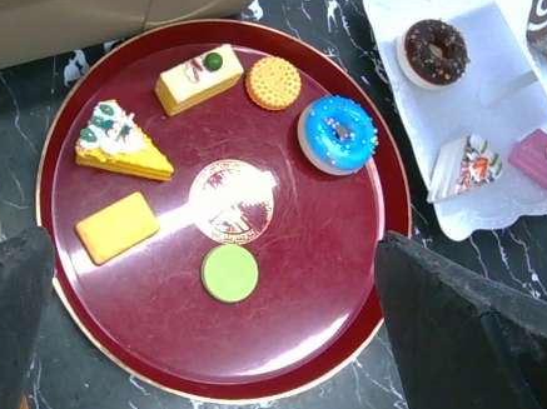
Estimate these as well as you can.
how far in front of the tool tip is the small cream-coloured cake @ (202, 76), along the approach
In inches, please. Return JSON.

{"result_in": 9.7}

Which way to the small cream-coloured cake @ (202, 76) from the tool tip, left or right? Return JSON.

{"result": "left"}

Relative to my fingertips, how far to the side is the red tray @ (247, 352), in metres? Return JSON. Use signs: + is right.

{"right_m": 0.023}

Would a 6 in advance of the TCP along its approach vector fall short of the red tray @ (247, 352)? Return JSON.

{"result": false}

